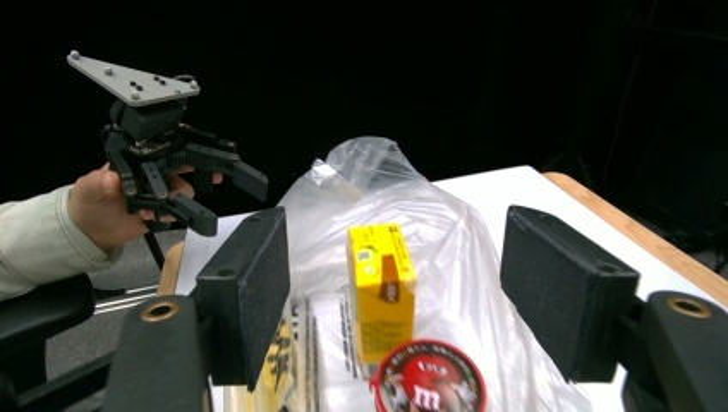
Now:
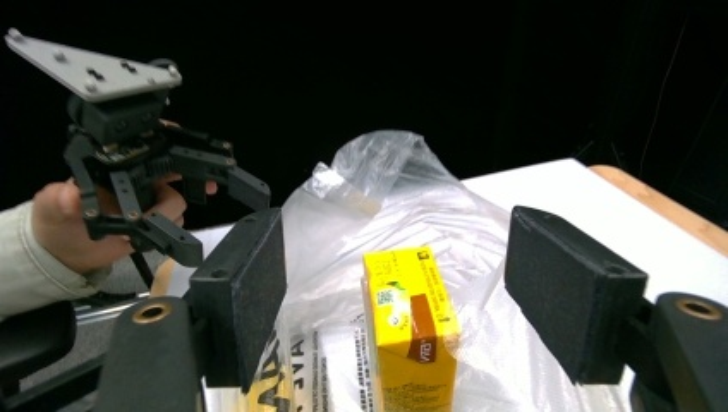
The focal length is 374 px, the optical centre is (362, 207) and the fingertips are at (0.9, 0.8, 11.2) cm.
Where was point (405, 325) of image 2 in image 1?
[377, 273]
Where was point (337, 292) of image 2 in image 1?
[326, 265]
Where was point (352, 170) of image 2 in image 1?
[342, 165]
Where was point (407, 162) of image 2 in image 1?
[384, 161]
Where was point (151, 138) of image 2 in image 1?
[172, 136]
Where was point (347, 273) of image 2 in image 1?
[334, 250]
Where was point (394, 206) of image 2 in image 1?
[373, 195]
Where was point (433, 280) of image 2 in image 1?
[399, 245]
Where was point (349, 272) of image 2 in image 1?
[336, 249]
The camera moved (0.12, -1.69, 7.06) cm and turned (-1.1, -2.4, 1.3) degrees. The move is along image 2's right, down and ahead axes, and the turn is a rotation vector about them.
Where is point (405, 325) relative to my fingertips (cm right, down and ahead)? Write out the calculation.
Same point in image 1: (377, 273)
Lens distortion: small
Corrected for the turn = (377, 273) rotated by (1.1, 2.4, -1.3) degrees = (394, 265)
Shift in y = 265 - 325 = -60 px
Pixels from centre = 265 - 207 = 58 px
Depth = (focal length * move down - pixels from centre * move ahead) / shift = (374 * (-1.69) - 58 * 7.06) / (-60) = (-632.06 - 409.48) / (-60) = -1041.54 / (-60) = 17.4 cm
Right of the camera = (x - centre x) * depth / focal length = (405 - 362) * 17.4 / 374 = 2.0 cm
Down from the camera = (y - centre y) * depth / focal length = (325 - 207) * 17.4 / 374 = 5.5 cm
Offset = (right, down, depth) - fingertips = (2.0, 5.5, 17.4) - (0.9, 0.8, 11.2) = (1.1, 4.7, 6.2) cm
Between the fingers? no
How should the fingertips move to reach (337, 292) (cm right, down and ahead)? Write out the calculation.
Same point in image 1: (326, 265)
Lens distortion: small
Corrected for the turn = (326, 265) rotated by (1.1, 2.4, -1.3) degrees = (343, 258)
Shift in y = 258 - 292 = -34 px
Pixels from centre = 258 - 207 = 51 px
Depth = (focal length * move down - pixels from centre * move ahead) / shift = (374 * (-1.69) - 51 * 7.06) / (-34) = (-632.06 - 360.06) / (-34) = -992.12 / (-34) = 29.2 cm
Right of the camera = (x - centre x) * depth / focal length = (337 - 362) * 29.2 / 374 = -2.0 cm
Down from the camera = (y - centre y) * depth / focal length = (292 - 207) * 29.2 / 374 = 6.6 cm
Offset = (right, down, depth) - fingertips = (-2.0, 6.6, 29.2) - (0.9, 0.8, 11.2) = (-2.9, 5.8, 18.0) cm
Between the fingers? no
